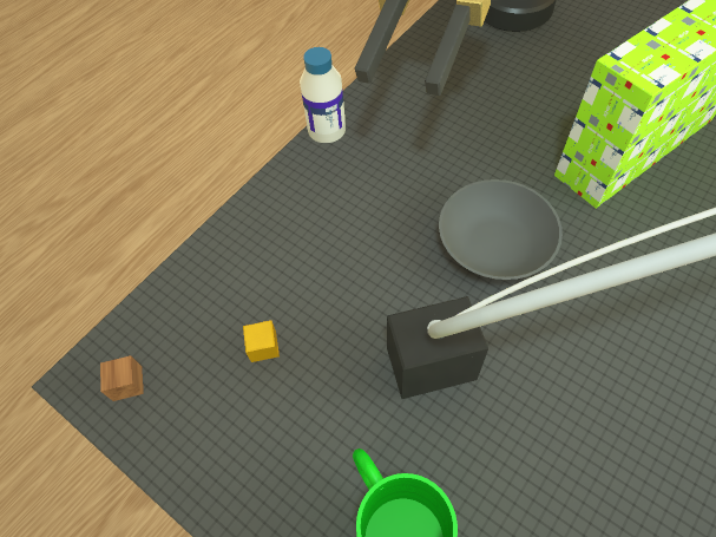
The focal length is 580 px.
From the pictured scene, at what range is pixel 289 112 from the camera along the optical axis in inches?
75.75

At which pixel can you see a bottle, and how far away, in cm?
(322, 97), 64.9 cm

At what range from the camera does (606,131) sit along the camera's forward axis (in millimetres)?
567

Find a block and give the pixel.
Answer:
[120, 378]

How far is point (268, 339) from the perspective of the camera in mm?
549

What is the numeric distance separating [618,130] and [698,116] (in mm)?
167

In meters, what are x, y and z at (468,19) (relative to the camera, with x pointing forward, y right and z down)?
(0.536, 0.102, -0.230)

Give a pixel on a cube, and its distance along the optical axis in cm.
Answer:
(261, 341), 54.8 cm

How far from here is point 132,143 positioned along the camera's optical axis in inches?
74.23

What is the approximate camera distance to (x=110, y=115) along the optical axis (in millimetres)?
1957

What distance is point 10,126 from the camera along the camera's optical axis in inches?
76.78

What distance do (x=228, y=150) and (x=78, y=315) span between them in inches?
26.30

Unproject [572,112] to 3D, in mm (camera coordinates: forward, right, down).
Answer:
(718, 266, -193)

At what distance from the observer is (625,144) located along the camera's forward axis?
0.56 m

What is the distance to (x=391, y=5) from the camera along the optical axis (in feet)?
1.79

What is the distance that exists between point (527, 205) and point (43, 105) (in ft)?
6.32

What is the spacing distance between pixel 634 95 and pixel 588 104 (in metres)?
0.05

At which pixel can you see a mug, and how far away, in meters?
(402, 512), 0.487 meters
